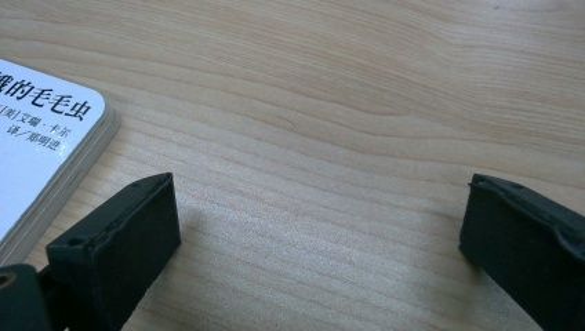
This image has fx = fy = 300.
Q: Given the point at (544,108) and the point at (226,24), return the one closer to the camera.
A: The point at (544,108).
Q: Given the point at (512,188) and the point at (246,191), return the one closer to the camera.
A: The point at (512,188).
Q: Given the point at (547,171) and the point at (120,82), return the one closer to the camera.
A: The point at (547,171).
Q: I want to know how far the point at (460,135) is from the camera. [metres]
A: Somewhere near 0.113 meters.
